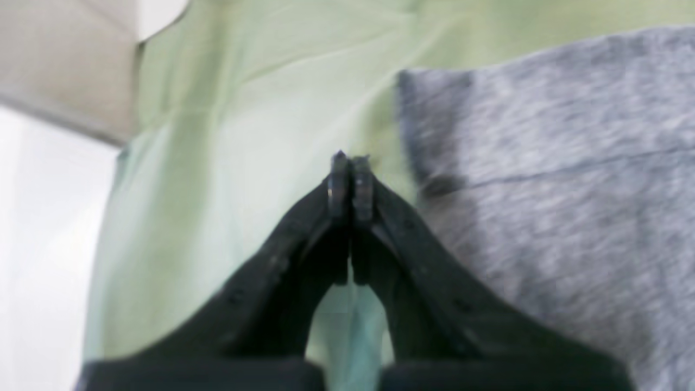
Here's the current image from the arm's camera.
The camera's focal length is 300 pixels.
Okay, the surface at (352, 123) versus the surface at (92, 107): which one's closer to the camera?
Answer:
surface at (352, 123)
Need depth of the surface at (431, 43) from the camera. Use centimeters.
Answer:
15.4
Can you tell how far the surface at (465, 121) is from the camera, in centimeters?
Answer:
14.0
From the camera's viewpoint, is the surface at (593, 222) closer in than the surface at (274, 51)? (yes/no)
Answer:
Yes
